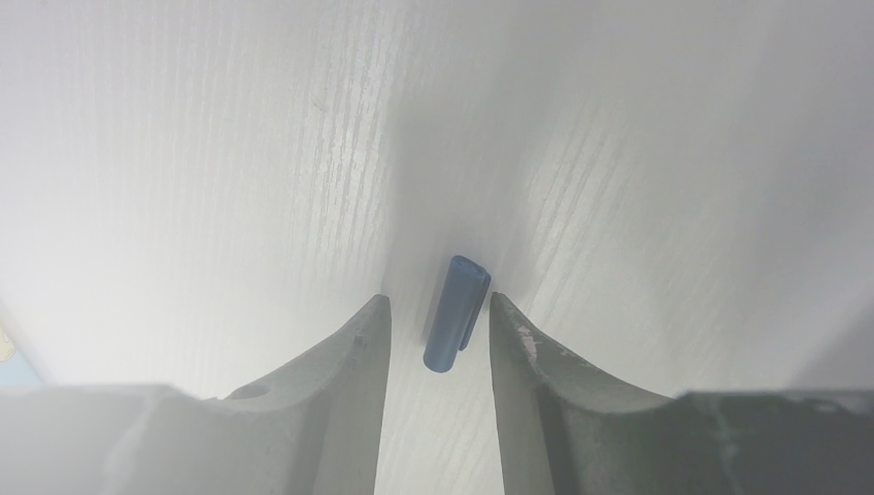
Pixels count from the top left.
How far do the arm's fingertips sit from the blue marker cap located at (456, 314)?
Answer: 9 mm
